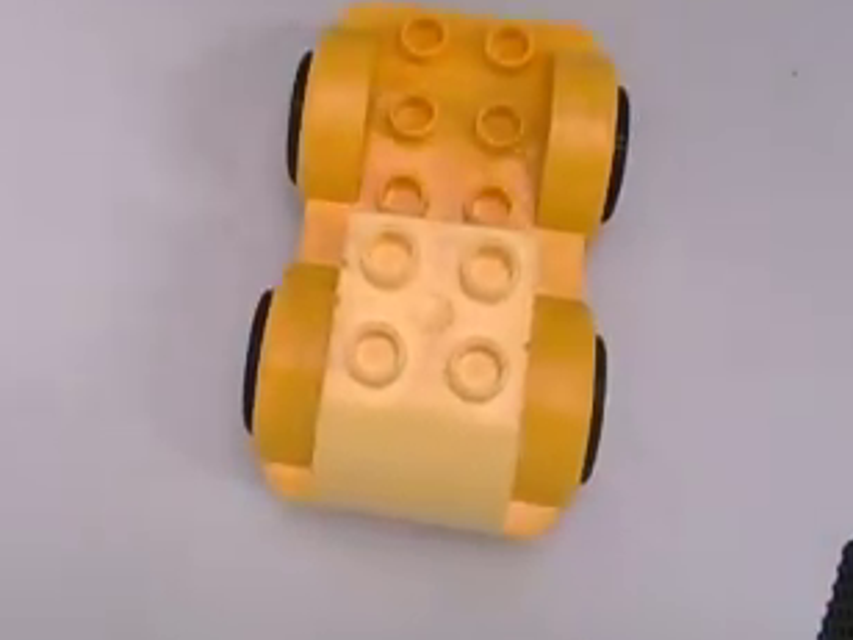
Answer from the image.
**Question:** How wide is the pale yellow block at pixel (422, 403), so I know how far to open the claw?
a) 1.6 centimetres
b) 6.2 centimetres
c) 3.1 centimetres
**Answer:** c) 3.1 centimetres

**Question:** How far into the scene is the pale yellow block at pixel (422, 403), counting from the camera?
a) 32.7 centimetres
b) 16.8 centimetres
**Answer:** b) 16.8 centimetres

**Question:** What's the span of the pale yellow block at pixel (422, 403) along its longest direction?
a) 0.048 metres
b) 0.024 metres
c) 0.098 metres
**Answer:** a) 0.048 metres

